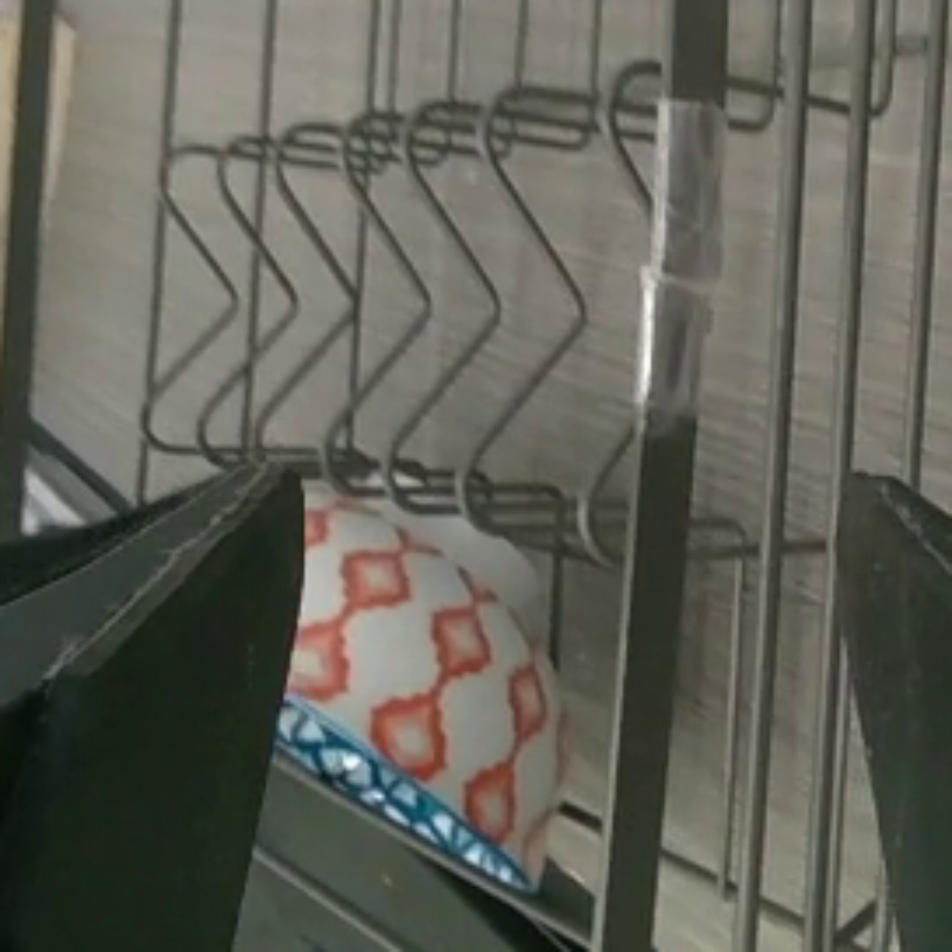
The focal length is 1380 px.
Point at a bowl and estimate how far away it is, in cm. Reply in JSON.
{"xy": [425, 698], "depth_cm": 24.9}
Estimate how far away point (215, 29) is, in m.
0.544
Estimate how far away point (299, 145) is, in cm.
47.6
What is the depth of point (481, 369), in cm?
40.0
